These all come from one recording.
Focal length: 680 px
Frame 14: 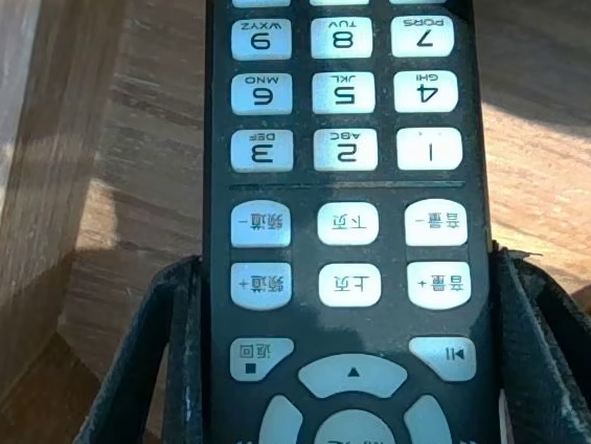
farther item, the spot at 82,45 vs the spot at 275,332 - the spot at 82,45
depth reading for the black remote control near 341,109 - 0.096 m
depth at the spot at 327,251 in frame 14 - 0.091 m
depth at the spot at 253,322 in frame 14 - 0.088 m
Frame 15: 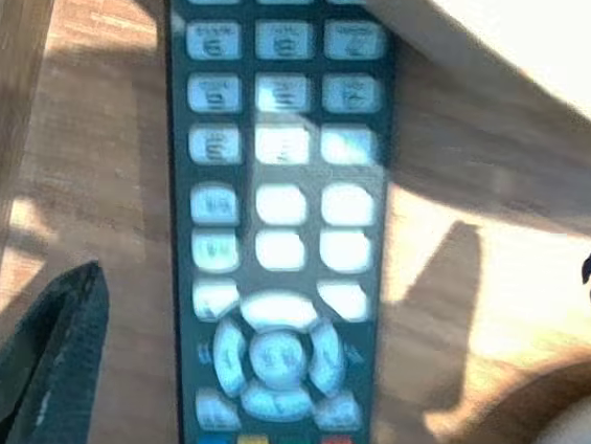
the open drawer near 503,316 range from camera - 0.177 m
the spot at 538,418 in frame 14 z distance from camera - 0.078 m
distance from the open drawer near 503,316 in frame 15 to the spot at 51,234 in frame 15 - 0.117 m
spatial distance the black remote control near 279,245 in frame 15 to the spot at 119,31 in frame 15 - 0.063 m
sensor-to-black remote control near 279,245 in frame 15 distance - 0.154 m
